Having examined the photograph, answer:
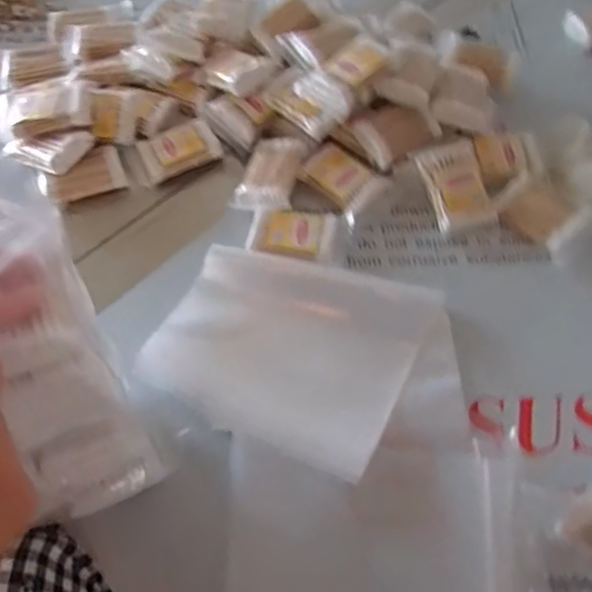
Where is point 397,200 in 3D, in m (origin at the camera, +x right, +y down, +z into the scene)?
(0.097, -0.092, 0.559)

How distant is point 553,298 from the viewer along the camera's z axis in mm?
506

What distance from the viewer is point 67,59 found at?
622 millimetres

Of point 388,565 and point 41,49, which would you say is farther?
point 41,49

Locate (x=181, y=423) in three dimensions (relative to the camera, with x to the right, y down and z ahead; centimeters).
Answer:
(-8.6, 9.5, 43.7)

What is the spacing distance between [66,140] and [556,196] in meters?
0.46

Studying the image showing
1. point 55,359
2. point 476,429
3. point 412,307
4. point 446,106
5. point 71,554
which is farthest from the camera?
point 446,106

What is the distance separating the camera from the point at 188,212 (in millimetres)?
574

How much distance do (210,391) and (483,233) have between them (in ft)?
0.93

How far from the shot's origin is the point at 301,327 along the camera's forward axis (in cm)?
47.4

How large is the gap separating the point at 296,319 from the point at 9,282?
9.51 inches

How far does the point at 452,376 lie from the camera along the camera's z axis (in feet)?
1.53

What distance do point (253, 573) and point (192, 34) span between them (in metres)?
0.50

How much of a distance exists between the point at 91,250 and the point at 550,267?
1.354 feet

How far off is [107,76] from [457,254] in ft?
1.30

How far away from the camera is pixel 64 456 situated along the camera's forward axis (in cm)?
33.8

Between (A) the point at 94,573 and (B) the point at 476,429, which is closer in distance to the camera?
(A) the point at 94,573

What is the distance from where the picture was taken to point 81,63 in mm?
620

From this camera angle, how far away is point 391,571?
1.349ft

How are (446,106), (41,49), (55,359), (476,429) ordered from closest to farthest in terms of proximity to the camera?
1. (55,359)
2. (476,429)
3. (446,106)
4. (41,49)

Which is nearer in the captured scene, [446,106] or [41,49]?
[446,106]

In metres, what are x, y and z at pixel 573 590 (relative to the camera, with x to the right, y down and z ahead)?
(0.186, 0.197, 0.394)

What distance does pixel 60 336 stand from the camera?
27.8 centimetres
